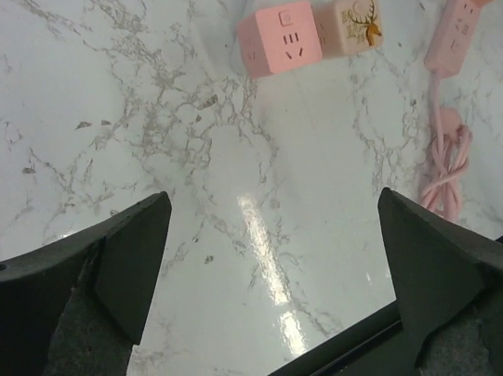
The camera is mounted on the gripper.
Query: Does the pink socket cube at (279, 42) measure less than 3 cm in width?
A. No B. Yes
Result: A
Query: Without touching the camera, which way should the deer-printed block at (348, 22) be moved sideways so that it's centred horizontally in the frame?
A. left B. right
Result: A
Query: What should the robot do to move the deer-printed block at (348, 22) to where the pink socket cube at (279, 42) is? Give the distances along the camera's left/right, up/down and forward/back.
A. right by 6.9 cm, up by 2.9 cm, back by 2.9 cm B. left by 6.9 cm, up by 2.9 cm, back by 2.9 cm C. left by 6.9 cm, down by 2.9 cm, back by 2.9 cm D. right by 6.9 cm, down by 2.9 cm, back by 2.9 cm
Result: C
